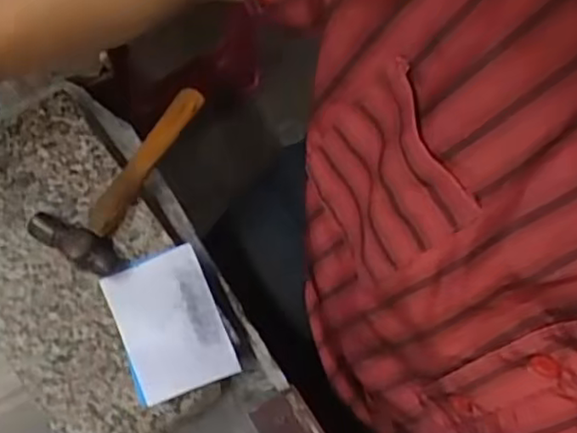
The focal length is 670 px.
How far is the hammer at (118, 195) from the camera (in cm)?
45.7
